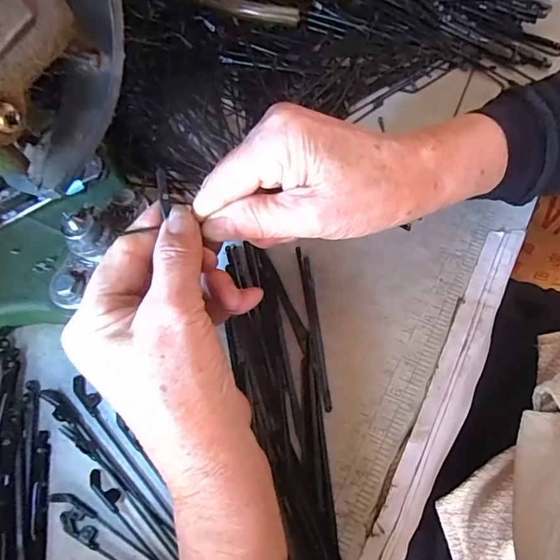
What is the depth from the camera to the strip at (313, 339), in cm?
28.0
